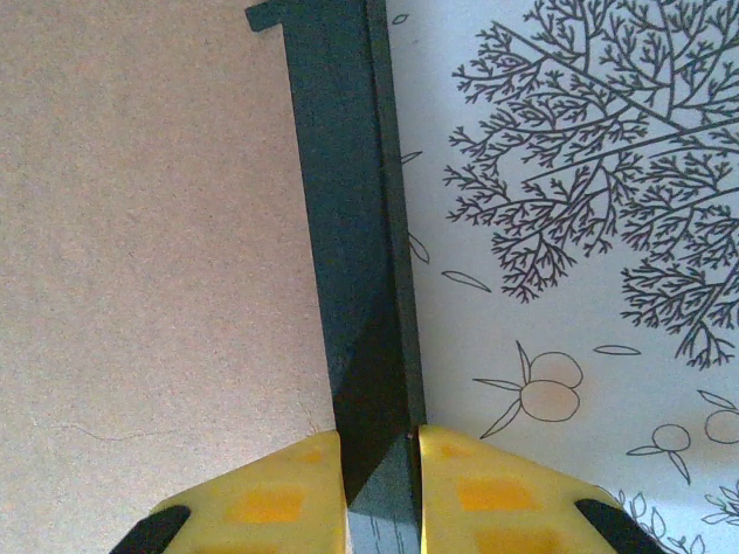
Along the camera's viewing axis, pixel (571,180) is 8 centimetres out.
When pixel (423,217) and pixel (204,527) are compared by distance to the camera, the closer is pixel (204,527).
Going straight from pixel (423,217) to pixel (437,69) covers 3 centimetres.
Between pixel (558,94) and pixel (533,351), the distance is 5 centimetres.
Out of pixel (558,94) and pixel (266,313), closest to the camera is pixel (558,94).
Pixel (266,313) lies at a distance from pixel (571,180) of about 7 centimetres.
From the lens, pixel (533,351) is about 9 centimetres away.
